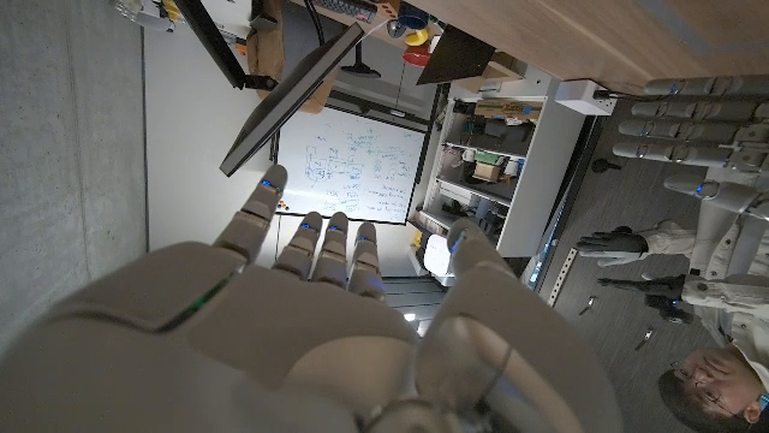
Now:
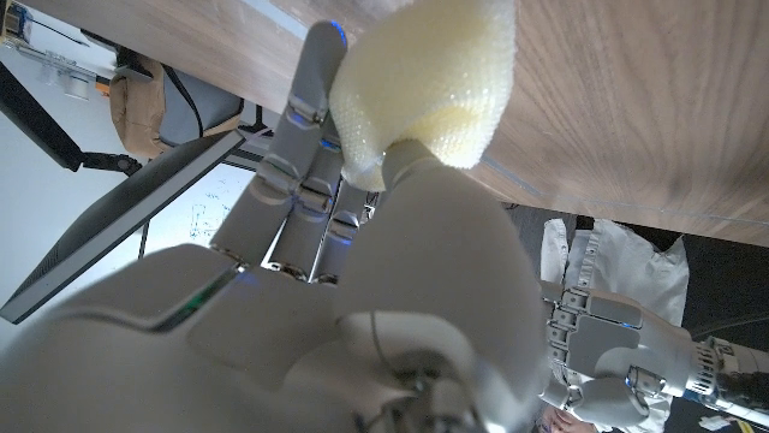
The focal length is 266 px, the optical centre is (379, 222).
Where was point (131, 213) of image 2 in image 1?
[285, 99]
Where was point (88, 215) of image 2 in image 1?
[255, 112]
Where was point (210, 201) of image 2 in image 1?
[320, 143]
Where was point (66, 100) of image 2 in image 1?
hidden
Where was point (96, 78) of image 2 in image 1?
[236, 40]
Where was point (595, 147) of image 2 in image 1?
out of view
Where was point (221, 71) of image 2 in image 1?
out of view
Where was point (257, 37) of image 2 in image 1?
out of view
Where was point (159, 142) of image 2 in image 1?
hidden
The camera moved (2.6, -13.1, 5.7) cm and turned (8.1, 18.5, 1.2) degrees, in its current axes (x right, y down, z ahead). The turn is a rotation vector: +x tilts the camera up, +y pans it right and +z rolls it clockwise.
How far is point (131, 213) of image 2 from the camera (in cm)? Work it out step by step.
Same point in image 1: (285, 99)
Lens distortion: small, but non-square pixels can throw off triangulation
Depth ≈ 39.4 cm
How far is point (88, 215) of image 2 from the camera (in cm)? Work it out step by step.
Same point in image 1: (255, 112)
Lens distortion: small, but non-square pixels can throw off triangulation
Depth ≈ 44.5 cm
